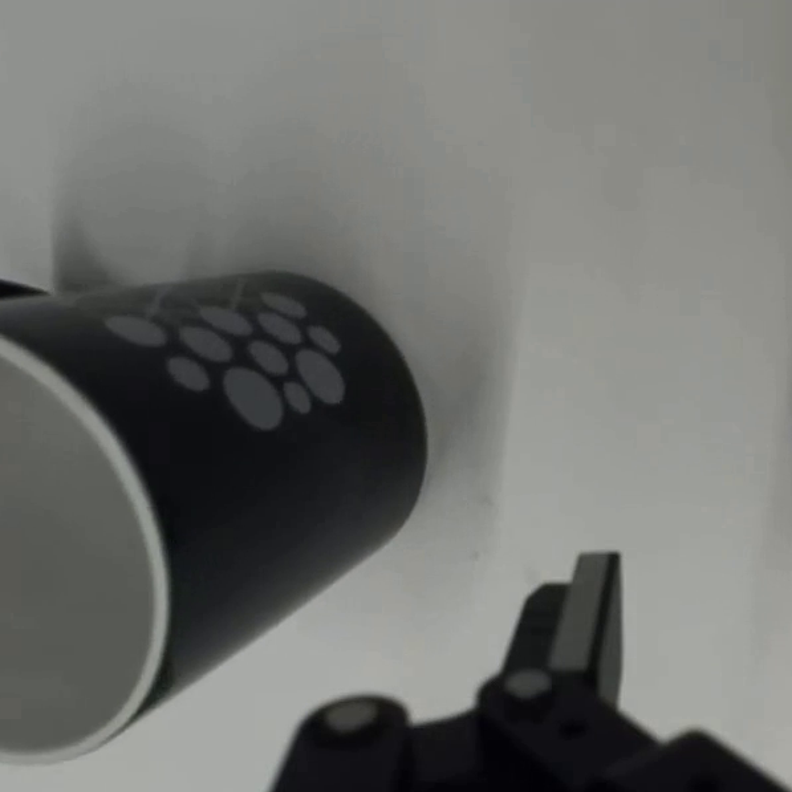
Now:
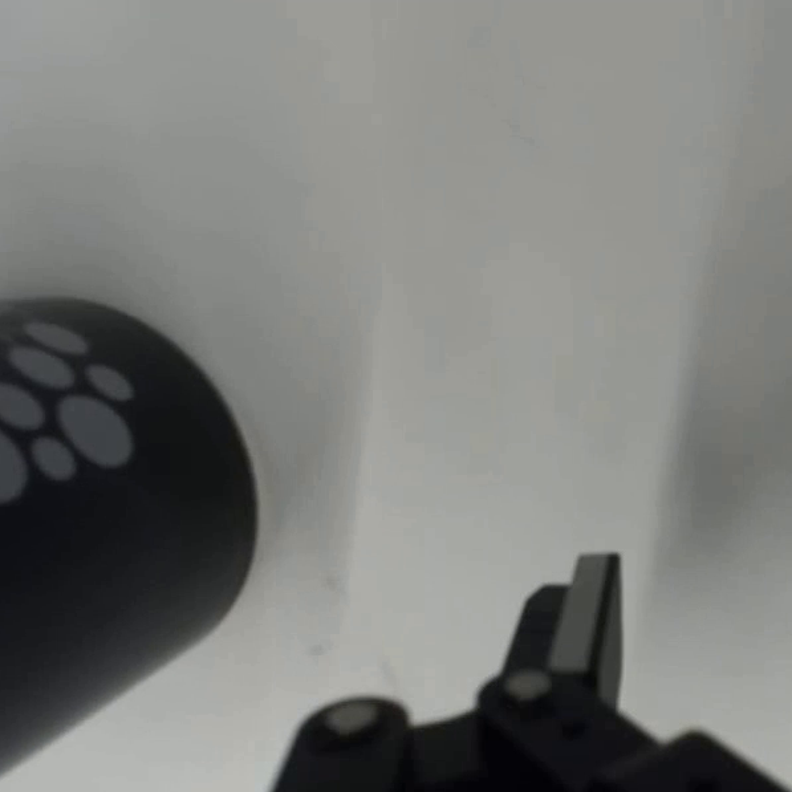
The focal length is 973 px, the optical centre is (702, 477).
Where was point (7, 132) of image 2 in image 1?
[230, 137]
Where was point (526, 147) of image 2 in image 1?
[642, 141]
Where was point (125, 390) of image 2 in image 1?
[334, 345]
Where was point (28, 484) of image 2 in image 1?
[284, 416]
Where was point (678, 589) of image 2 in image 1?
[767, 504]
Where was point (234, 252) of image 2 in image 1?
[408, 231]
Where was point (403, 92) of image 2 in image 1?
[543, 97]
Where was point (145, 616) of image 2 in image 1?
[356, 519]
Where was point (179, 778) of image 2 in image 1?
[365, 657]
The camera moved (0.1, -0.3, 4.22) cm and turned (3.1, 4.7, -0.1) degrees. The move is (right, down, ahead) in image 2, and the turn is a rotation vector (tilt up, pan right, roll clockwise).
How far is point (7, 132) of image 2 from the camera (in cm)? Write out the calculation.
In image 1: (230, 137)
Lens distortion: small
Corrected for the turn = (230, 137) rotated by (-3.1, -4.7, 0.1) degrees = (137, 181)
Parallax in x = 137 - 7 = 130 px
Pixels from centre = 137 - 702 = -565 px
Depth = (focal length * move right - pixels from centre * move ahead) / parallax = (973 * 0.1 - (-565) * 4.22) / 130 = (97.3 - (-2384.3)) / 130 = 2481.6 / 130 = 19.1 cm
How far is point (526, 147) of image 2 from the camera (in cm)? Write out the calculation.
In image 1: (642, 141)
Lens distortion: small
Corrected for the turn = (642, 141) rotated by (-3.1, -4.7, 0.1) degrees = (564, 196)
Parallax in y = 196 - 147 = 49 px
Pixels from centre = 196 - 477 = -281 px
Depth = (focal length * move down - pixels from centre * move ahead) / parallax = (973 * (-0.3) - (-281) * 4.22) / 49 = (-291.9 - (-1185.82)) / 49 = 893.92 / 49 = 18.2 cm
